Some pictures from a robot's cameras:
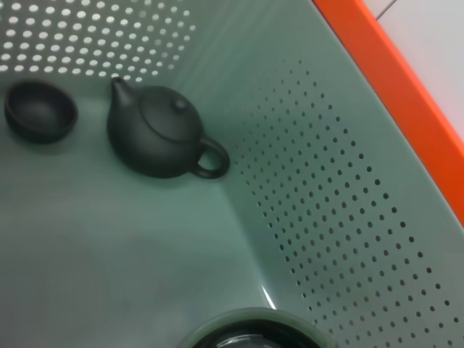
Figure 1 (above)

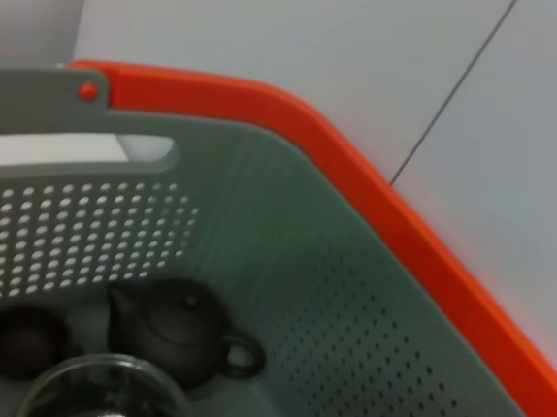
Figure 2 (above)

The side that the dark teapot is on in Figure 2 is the left.
